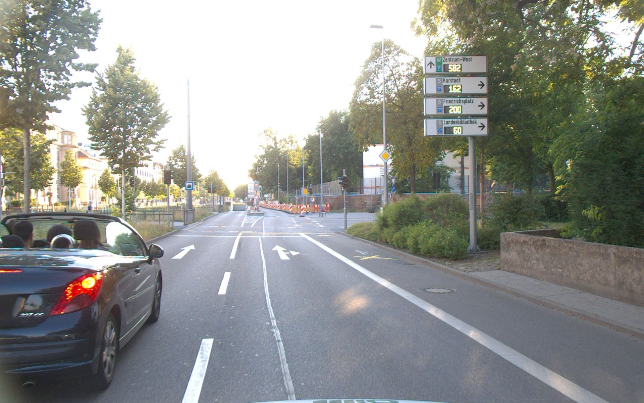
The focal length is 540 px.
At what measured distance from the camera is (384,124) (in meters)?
24.8

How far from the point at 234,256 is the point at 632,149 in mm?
10403

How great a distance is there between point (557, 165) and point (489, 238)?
22.0 ft

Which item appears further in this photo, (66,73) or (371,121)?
(371,121)

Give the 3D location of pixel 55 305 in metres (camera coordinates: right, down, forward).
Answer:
(-1.78, 0.67, 3.56)

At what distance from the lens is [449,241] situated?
14.2 metres

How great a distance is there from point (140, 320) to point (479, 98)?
12233mm

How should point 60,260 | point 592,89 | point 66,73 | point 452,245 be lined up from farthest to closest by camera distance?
point 592,89, point 452,245, point 66,73, point 60,260

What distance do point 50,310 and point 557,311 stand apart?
677 centimetres

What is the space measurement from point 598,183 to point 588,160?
1.50 feet

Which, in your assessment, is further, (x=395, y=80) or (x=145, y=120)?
(x=395, y=80)

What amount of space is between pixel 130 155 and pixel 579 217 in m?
17.0

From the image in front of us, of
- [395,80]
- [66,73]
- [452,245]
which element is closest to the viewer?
[66,73]

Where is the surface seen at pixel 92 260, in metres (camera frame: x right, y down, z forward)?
(-1.87, 0.47, 4.30)

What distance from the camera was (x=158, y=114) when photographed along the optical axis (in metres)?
21.7

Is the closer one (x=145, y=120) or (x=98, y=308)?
(x=98, y=308)

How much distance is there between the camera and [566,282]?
9.57 m

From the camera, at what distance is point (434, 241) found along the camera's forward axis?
1473 cm

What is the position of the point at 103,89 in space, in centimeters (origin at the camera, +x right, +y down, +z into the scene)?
(-899, -417, 2175)

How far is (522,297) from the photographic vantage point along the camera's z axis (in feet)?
30.2

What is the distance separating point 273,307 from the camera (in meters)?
7.99

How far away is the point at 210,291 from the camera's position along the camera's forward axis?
366 inches

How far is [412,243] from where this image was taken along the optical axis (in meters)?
16.0
